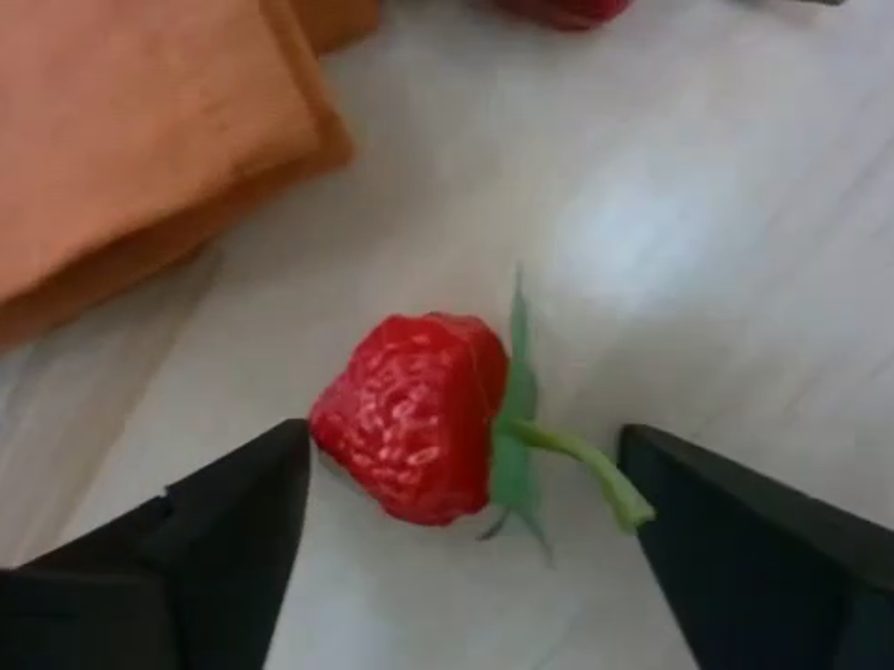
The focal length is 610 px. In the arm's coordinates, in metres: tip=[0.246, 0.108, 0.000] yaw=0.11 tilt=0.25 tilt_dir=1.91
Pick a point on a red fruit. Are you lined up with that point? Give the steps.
Red fruit: pixel (401, 415)
Going straight down, the gripper lands at: (469, 446)
Offset right in the image ≈ -0.010 m
Offset up in the image ≈ 0.010 m
Image right, in the arm's axes = (cos(yaw), sin(yaw)) = (cos(0.11), sin(0.11)) = (0.994, 0.110)
Image up, in the arm's axes = (-sin(yaw), cos(yaw)) = (-0.110, 0.994)
Move = offset right × image right + offset up × image up = -0.010 × (0.994, 0.110) + 0.010 × (-0.110, 0.994) = (-0.011, 0.009) m
New position = tip + move = (0.246, 0.108) + (-0.011, 0.009) = (0.235, 0.117) m
Length of the move = √((-0.011)² + 0.009²) = 0.014 m
Lined up (within 0.02 m)? 0.014 < 0.02, so yes
